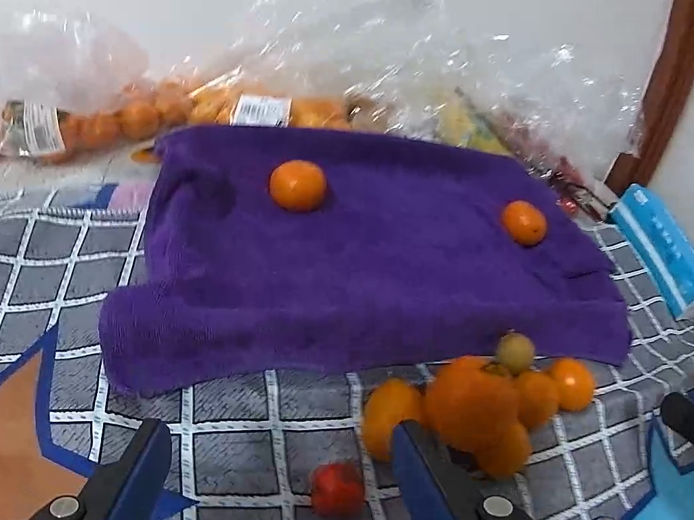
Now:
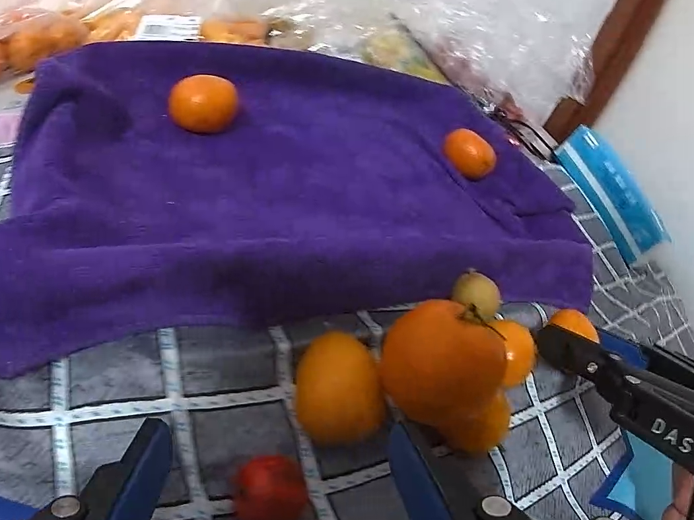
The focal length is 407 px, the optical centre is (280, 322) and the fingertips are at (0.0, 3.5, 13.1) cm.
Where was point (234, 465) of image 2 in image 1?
[312, 471]
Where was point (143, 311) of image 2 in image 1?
[254, 356]
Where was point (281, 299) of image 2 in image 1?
[358, 352]
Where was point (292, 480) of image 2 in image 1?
[354, 486]
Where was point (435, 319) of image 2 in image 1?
[464, 369]
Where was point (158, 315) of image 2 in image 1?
[265, 359]
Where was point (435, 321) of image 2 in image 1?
[463, 371]
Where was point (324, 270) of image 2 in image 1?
[391, 331]
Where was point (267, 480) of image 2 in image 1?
[337, 481]
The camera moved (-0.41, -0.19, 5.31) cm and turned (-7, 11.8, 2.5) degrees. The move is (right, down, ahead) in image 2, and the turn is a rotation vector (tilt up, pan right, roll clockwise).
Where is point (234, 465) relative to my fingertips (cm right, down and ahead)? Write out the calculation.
In image 1: (312, 471)
Lens distortion: small
Corrected for the turn = (312, 471) rotated by (7, -11.8, -2.5) degrees = (233, 417)
Parallax in y = 417 - 465 = -48 px
Pixels from centre = 417 - 322 = 95 px
Depth = (focal length · move down - pixels from centre · move ahead) / parallax = (407 · (-0.19) - 95 · 5.31) / (-48) = (-77.33 - 504.45) / (-48) = -581.78 / (-48) = 12.1 cm
Right of the camera ≈ -1.4 cm
Down from the camera ≈ 4.4 cm
From the fingertips = (right, down, depth) - fingertips = (-1.4, 4.4, 12.1) - (0.0, 3.5, 13.1) = (-1.4, 0.9, -1.0) cm
Between the fingers? yes
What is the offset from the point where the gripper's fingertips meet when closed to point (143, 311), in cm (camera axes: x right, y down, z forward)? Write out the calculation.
In image 1: (254, 356)
Lens distortion: too large to triangulate
Depth ≈ 13.8 cm
Right of the camera ≈ -4.8 cm
Down from the camera ≈ -0.4 cm
From the fingertips = (right, down, depth) - fingertips = (-4.8, -0.4, 13.8) - (0.0, 3.5, 13.1) = (-4.8, -3.9, 0.7) cm
Between the fingers? no
